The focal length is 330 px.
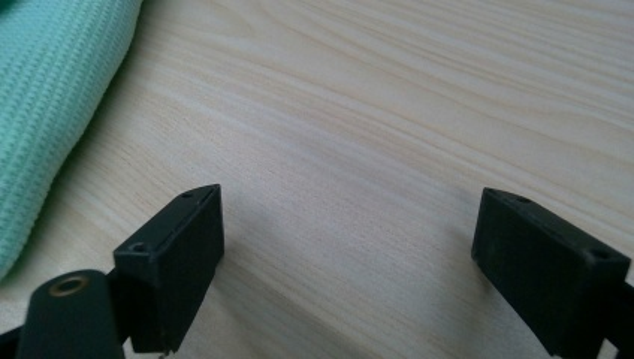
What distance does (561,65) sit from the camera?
141 mm

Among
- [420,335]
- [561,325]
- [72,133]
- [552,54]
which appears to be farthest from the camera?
[552,54]

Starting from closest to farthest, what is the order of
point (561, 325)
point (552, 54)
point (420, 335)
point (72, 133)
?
point (561, 325), point (420, 335), point (72, 133), point (552, 54)

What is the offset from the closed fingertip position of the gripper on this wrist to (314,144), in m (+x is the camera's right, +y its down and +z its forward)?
(-0.009, -0.022, 0.010)

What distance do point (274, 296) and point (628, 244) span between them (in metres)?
0.114

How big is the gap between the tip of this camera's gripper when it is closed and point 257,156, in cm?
3.6

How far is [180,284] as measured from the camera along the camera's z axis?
0.064 meters

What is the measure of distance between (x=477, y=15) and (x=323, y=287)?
149mm

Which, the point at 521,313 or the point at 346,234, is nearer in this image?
the point at 521,313

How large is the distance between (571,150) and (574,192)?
0.018 meters

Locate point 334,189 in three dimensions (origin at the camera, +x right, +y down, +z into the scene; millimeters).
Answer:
(6, 3, 113)

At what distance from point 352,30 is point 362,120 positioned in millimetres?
53

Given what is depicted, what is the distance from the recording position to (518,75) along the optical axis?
13.9 cm

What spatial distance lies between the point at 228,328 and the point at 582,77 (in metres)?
0.170

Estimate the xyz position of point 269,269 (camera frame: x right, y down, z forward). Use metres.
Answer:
(-0.014, 0.028, 0.100)

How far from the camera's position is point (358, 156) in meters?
0.120

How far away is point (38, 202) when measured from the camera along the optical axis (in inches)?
4.02

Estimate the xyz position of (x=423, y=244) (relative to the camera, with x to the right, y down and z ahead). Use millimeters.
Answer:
(35, 21, 104)

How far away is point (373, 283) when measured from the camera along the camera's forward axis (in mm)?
98

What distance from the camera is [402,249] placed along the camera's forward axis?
0.339ft

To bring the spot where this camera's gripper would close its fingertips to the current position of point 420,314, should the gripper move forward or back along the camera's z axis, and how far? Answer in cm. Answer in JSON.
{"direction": "back", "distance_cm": 1.8}

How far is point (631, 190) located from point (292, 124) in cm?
12.3

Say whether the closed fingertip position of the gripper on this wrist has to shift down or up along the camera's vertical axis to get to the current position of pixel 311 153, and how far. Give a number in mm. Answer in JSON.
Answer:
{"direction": "up", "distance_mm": 18}

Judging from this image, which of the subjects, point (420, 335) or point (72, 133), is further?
point (72, 133)

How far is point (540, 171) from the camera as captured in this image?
4.59 inches

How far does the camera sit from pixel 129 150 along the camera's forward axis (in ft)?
0.397
